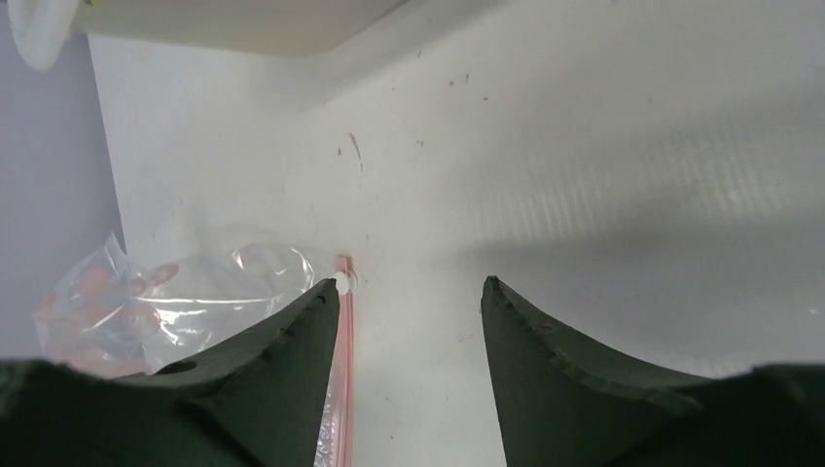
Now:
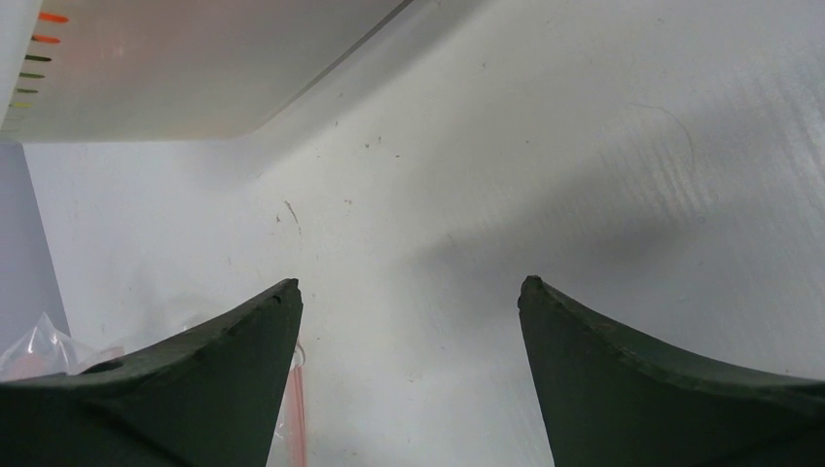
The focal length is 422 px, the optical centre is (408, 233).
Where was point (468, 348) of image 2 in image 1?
hidden
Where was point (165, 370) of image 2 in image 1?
on the gripper
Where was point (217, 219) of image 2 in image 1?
[275, 143]
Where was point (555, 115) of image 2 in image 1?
[695, 72]
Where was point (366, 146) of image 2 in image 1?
[450, 83]
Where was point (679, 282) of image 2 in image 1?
[816, 294]
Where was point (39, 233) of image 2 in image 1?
[100, 134]
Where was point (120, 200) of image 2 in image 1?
[178, 111]
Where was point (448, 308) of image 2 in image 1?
[516, 275]
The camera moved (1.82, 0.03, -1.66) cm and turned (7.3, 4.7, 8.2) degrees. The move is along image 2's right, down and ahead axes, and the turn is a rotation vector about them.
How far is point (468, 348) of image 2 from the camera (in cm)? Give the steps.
Match in image 1: hidden, so can't triangulate
Depth by eye ≈ 20.8 cm
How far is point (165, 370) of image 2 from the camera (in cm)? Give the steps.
Match in image 1: it moves with the camera, so can't triangulate
Depth by eye ≈ 7.2 cm
